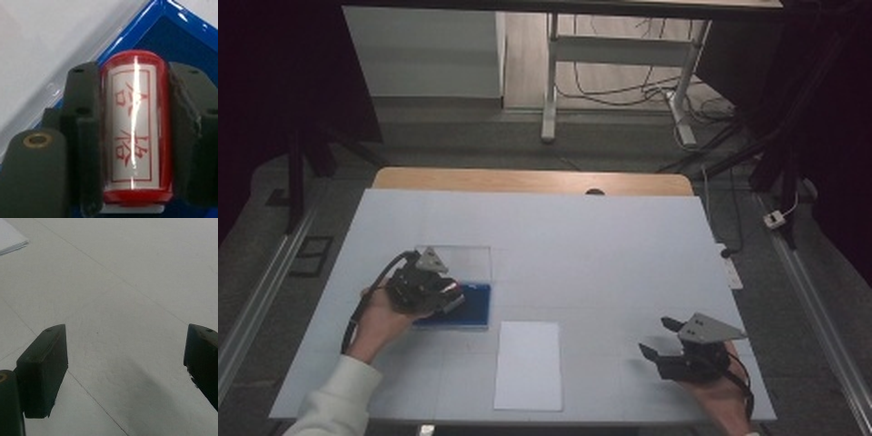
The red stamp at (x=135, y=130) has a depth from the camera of 10.2 cm.
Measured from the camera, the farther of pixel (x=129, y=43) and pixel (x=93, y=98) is pixel (x=129, y=43).
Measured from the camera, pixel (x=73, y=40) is 16.9 cm away.
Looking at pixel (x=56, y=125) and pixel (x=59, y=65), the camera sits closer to pixel (x=56, y=125).
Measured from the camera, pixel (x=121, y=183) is 9.8 cm away.
